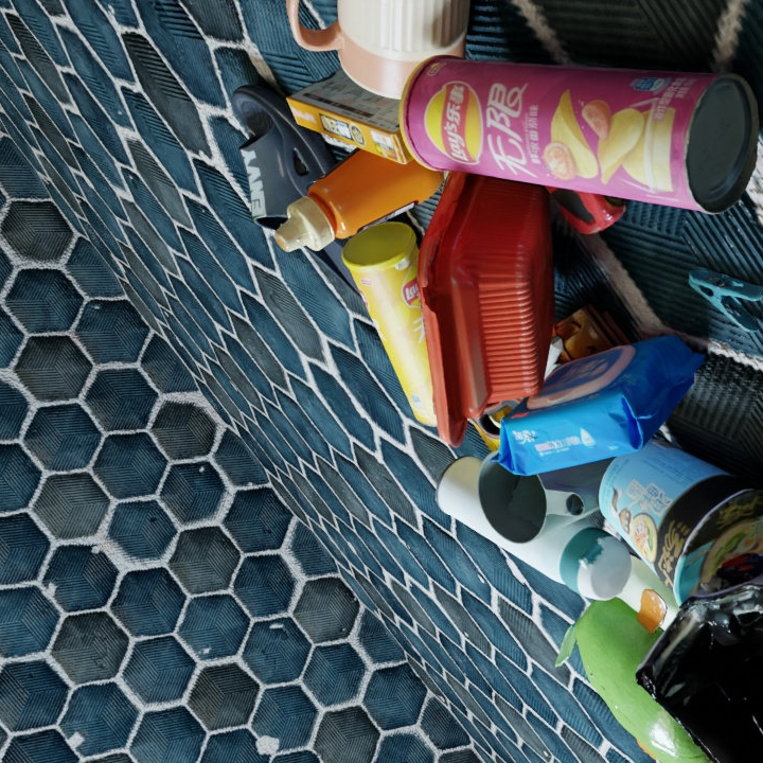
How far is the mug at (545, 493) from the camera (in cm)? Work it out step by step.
Edges: (479, 497), (598, 502)
Actual size across the line of sight ~ 10.4 cm
Size in the image = sqrt((598 - 479)**2 + (502 - 497)**2) = 119 px
Focal length ~ 970 px
Distance from the camera = focal length * actual size / size in the image = 970 * 10.4 / 119 = 84.8 cm
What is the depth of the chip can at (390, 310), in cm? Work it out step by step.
Edges: (350, 237), (436, 424)
Actual size across the line of sight ~ 20.5 cm
Size in the image = sqrt((436 - 350)**2 + (424 - 237)**2) = 206 px
Distance from the camera = focal length * actual size / size in the image = 970 * 20.5 / 206 = 96.5 cm
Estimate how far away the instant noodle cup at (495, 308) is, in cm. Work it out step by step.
Edges: (451, 172), (462, 441)
Actual size across the line of sight ~ 19.1 cm
Size in the image = sqrt((462 - 451)**2 + (441 - 172)**2) = 269 px
Distance from the camera = focal length * actual size / size in the image = 970 * 19.1 / 269 = 68.9 cm
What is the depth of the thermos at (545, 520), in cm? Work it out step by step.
Edges: (447, 467), (630, 576)
Actual size across the line of sight ~ 20.6 cm
Size in the image = sqrt((630 - 447)**2 + (576 - 467)**2) = 213 px
Distance from the camera = focal length * actual size / size in the image = 970 * 20.6 / 213 = 93.8 cm
